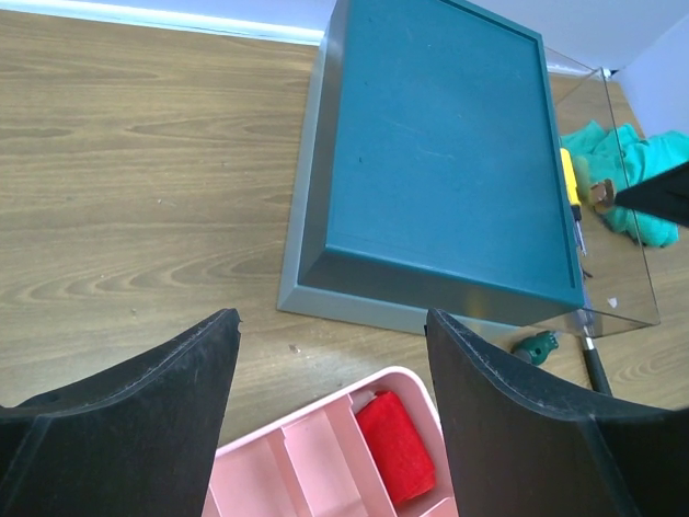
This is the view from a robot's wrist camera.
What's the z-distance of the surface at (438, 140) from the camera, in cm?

37.0

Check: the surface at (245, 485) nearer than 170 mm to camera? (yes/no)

No.

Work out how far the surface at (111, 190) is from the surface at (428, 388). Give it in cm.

38.2

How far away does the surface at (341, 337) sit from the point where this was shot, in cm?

44.5

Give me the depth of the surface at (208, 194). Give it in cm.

45.3

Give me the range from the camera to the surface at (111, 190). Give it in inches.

16.5

